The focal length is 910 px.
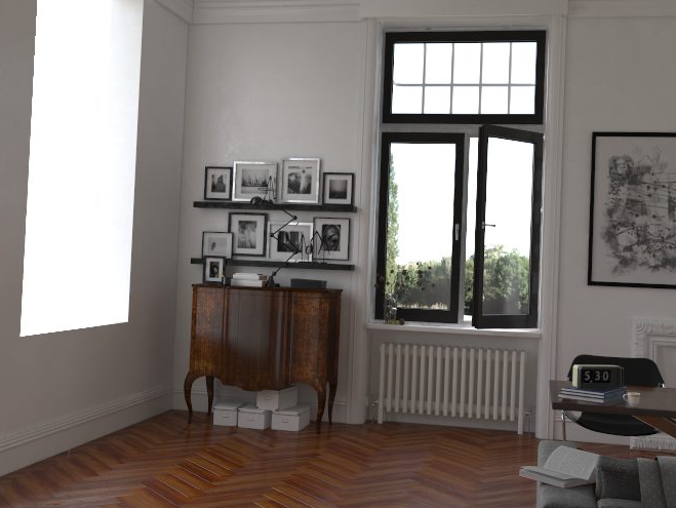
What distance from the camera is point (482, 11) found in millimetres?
7897

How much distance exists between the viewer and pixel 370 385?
859 centimetres

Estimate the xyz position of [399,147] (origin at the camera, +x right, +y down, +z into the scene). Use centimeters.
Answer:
(58, -100, 847)

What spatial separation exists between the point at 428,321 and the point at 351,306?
74 centimetres

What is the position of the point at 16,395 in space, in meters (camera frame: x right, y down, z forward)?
(-2.11, 0.93, 6.02)

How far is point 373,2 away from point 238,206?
221 cm

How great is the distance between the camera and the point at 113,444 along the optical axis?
6.93 meters

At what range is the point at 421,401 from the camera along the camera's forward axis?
324 inches

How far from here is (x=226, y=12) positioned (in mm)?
8507

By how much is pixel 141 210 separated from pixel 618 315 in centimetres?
417

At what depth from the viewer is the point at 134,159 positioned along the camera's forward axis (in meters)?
7.63

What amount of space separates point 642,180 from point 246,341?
11.9ft

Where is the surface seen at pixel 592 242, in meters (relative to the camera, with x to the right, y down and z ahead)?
(2.18, -0.10, 7.79)

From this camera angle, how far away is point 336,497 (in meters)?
5.68

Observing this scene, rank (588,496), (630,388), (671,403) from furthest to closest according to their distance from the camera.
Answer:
1. (630,388)
2. (671,403)
3. (588,496)

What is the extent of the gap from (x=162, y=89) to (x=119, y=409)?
2.82m

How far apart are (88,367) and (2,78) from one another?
2366 mm

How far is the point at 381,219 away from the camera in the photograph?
847 cm

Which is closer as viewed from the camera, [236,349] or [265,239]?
[236,349]

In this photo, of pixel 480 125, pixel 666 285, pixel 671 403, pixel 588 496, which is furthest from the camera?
pixel 480 125

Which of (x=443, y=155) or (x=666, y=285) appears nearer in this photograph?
(x=666, y=285)

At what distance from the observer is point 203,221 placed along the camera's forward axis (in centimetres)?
857
